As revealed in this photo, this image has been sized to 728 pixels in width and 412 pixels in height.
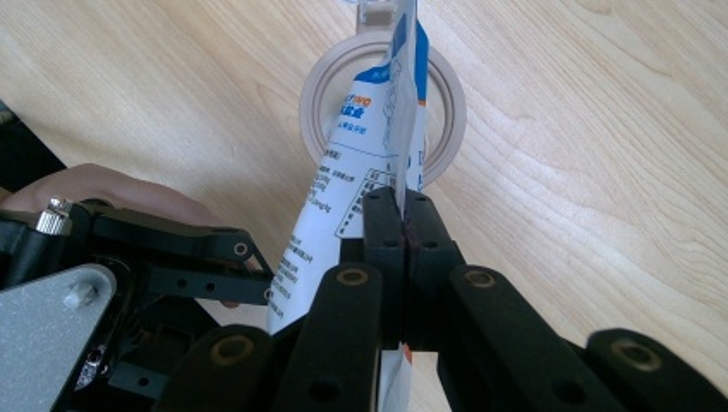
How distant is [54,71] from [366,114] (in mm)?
258

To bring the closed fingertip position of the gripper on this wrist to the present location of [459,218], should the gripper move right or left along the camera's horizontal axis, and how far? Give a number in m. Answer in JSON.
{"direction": "right", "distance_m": 0.061}

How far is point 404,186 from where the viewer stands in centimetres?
11.4

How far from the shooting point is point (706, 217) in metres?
0.274

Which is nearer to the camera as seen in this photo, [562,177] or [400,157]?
[400,157]

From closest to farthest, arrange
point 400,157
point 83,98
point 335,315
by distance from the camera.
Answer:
point 335,315, point 400,157, point 83,98

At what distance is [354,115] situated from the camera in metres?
0.147

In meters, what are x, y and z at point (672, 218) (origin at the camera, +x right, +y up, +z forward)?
(0.228, -0.010, 0.273)

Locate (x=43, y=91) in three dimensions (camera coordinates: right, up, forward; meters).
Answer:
(-0.227, 0.081, 0.264)

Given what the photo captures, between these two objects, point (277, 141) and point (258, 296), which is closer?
point (258, 296)

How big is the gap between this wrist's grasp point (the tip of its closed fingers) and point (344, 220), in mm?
24

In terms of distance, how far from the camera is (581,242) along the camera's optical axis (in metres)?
0.272

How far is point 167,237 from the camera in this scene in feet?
0.440

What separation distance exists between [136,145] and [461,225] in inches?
9.44

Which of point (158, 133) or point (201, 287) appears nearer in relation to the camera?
point (201, 287)

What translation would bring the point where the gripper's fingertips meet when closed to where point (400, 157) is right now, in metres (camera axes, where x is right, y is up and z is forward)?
(0.003, 0.022, 0.006)

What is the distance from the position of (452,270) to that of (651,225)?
0.903 feet

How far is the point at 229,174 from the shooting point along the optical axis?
266 mm

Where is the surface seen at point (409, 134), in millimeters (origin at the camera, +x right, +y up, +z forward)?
(13, 20, 106)

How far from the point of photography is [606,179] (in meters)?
0.272

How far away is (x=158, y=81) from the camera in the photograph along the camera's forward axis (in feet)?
0.869

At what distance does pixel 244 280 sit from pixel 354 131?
0.233ft

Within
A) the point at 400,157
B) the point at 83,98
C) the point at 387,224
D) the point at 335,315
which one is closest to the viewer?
the point at 335,315

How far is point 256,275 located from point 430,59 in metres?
0.125

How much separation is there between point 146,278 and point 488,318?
4.80 inches

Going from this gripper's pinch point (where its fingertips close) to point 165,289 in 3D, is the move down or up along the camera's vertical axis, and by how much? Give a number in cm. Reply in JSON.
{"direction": "down", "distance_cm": 2.4}

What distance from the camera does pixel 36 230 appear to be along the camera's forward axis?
114 millimetres
